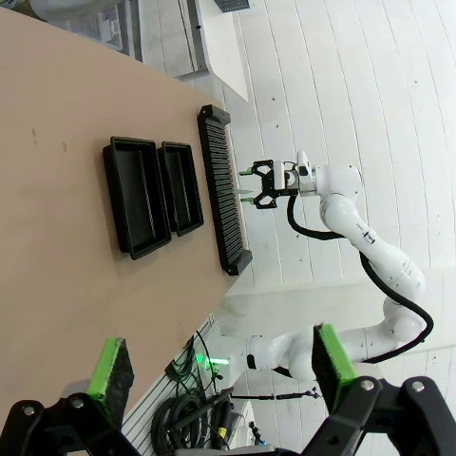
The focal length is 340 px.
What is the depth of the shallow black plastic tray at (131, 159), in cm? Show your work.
Actual size ≈ 19.0 cm
Edge pixels: (127, 138), (147, 253)
Apparent size = sqrt((147 - 127)^2 + (253 - 138)^2) = 117 px
Depth = focal length * actual size / apparent size = 340 * 19.0 / 117 = 55.2 cm
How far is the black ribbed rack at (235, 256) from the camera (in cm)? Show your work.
Actual size ≈ 47.6 cm
Edge pixels: (211, 105), (238, 274)
Apparent size = sqrt((238 - 211)^2 + (274 - 105)^2) = 171 px
Depth = focal length * actual size / apparent size = 340 * 47.6 / 171 = 94.6 cm
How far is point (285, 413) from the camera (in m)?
2.28
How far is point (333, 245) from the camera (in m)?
2.05
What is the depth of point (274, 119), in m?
2.03
